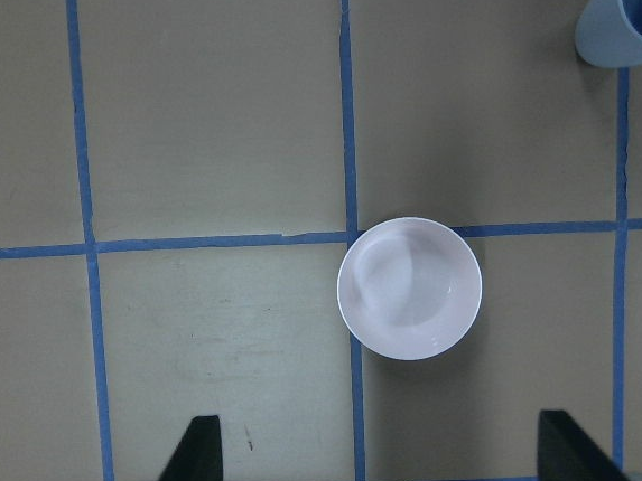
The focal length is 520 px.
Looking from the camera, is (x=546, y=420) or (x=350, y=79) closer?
(x=546, y=420)

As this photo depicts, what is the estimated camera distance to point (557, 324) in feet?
1.53

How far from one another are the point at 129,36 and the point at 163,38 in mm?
30

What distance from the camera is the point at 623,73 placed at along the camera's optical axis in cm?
44.4

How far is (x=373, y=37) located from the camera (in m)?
0.45

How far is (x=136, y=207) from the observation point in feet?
1.56

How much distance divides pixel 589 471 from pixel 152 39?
1.527ft

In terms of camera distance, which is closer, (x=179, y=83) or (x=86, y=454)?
(x=179, y=83)

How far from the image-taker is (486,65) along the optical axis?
449 mm

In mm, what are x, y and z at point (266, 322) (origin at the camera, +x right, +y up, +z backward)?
(-51, -76, -481)

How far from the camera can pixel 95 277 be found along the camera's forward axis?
0.48 m

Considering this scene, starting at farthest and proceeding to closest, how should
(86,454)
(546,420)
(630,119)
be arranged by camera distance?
(86,454), (630,119), (546,420)

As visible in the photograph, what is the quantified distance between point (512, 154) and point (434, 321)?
164mm

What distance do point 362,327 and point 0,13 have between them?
0.42 m

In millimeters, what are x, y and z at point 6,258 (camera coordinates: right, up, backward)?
(-291, -17, -488)

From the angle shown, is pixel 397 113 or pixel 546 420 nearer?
pixel 546 420

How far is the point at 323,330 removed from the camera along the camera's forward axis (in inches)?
18.88

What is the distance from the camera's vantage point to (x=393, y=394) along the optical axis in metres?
0.48

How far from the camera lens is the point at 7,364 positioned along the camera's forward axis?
49.8cm

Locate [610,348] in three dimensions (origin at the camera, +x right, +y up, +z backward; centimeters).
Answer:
(26.4, -9.9, -46.7)

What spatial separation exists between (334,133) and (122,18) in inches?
8.34

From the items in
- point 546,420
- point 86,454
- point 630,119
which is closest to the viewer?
point 546,420

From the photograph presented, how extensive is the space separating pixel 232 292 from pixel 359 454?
0.19 metres
